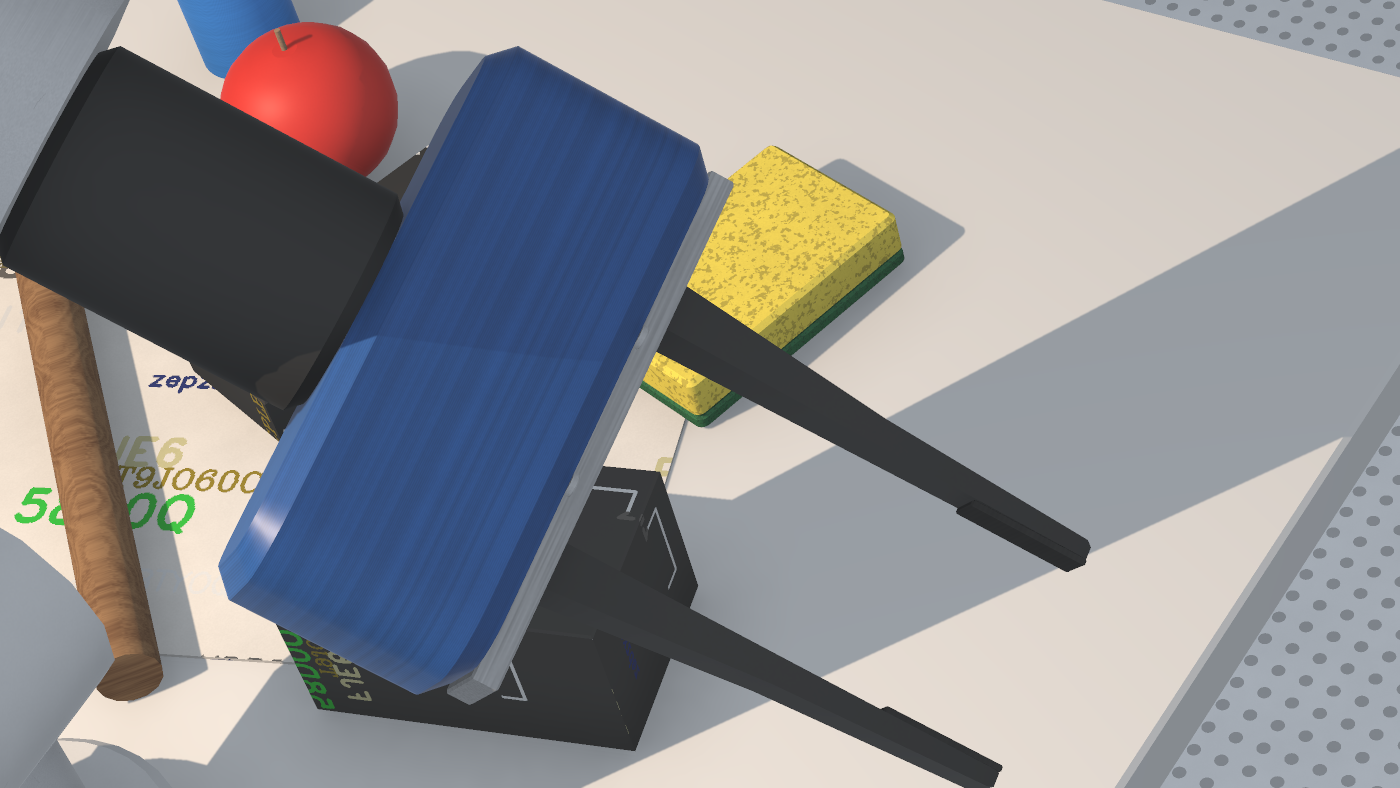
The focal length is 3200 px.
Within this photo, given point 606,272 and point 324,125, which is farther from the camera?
point 324,125

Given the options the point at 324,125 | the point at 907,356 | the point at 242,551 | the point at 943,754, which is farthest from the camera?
the point at 324,125

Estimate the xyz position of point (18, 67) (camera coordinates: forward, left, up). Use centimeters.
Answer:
(59.9, 12.7, 6.1)

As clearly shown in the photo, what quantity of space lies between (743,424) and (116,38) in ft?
1.341

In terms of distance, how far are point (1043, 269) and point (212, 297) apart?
2.121 feet

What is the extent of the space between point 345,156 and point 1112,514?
1.190 feet

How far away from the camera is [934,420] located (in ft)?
3.877

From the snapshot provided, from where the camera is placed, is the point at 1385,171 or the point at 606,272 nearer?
the point at 606,272

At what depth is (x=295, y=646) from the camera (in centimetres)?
112.0

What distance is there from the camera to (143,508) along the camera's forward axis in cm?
123.6

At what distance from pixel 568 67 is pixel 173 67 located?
0.187 metres

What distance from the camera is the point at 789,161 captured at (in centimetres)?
125.4

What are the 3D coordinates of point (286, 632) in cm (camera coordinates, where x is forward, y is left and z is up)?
(111.4, 14.4, -8.3)

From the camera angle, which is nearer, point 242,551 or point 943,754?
point 242,551

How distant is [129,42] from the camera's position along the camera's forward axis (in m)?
1.440

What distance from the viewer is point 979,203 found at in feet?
4.115

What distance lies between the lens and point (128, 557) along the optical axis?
46.99 inches

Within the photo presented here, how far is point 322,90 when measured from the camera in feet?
4.233

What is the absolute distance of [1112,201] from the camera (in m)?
1.240

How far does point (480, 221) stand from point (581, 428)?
45 millimetres

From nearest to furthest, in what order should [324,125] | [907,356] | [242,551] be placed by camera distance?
1. [242,551]
2. [907,356]
3. [324,125]

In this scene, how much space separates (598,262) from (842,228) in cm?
59.3

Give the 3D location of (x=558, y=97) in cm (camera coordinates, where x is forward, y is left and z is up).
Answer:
(64.1, 2.8, 5.9)
